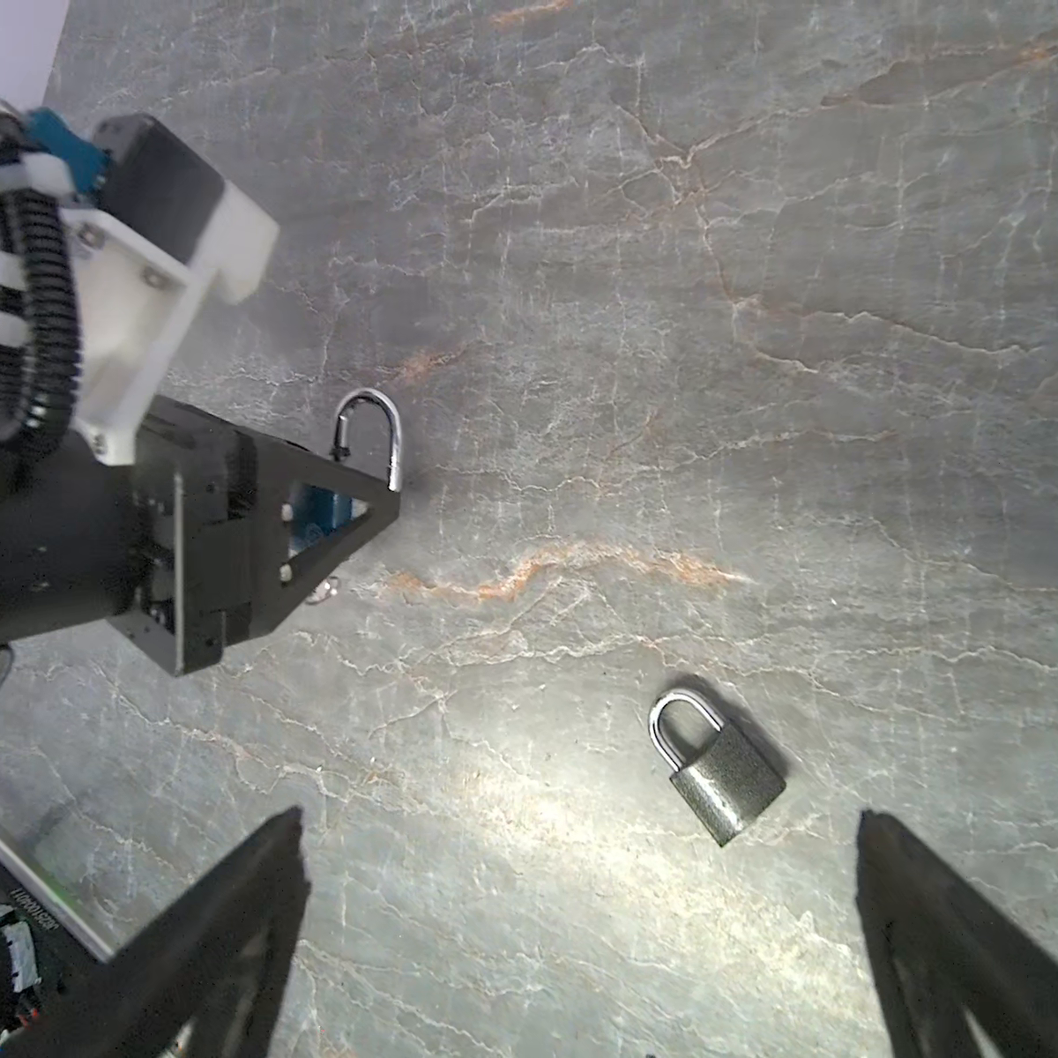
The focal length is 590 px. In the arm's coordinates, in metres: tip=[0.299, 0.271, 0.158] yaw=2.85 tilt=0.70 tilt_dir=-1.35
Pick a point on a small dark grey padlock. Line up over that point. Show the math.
Small dark grey padlock: at (731, 784)
Spot straight below the gripper: (718, 698)
Error right in the picture ~ 0.006 m
Error up in the picture ~ -0.025 m
Picture right, in the arm's axes = (cos(yaw), sin(yaw)) = (cos(2.85), sin(2.85)) = (-0.958, 0.287)
Picture up, in the arm's axes = (-sin(yaw), cos(yaw)) = (-0.287, -0.958)
Move = error right * picture right + error up * picture up = 0.006 * (-0.958, 0.287) + (-0.025) * (-0.287, -0.958) = (0.001, 0.026) m
Goal = tip + move = (0.299, 0.271) + (0.001, 0.026) = (0.300, 0.297) m
Length of the move = sqrt(0.001**2 + 0.026**2) = 0.026 m
Lined up before moving (within 0.02 m)? 0.026 >= 0.02, so no
